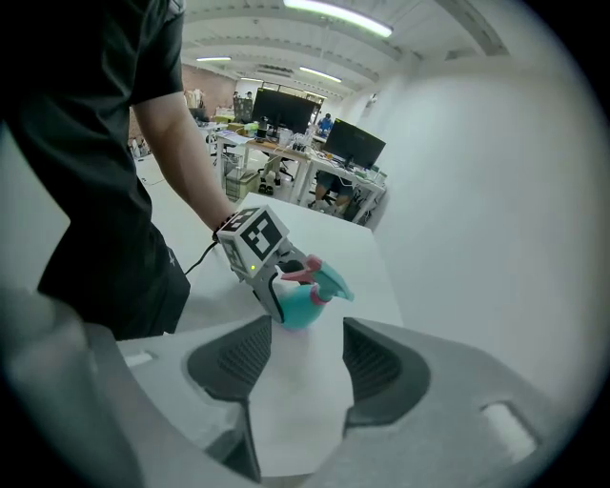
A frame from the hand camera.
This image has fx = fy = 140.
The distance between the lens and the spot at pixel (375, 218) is 1.7 meters.
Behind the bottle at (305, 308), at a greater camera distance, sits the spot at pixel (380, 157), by 1.5 meters.
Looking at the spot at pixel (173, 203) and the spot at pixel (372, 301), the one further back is the spot at pixel (173, 203).
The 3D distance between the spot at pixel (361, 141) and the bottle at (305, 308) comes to 1.6 meters.
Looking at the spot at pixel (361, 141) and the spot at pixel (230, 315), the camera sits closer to the spot at pixel (230, 315).
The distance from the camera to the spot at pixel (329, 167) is 1.3 meters.
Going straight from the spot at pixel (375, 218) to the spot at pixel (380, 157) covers 0.9 meters.
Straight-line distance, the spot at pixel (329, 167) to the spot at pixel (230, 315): 1.4 meters.
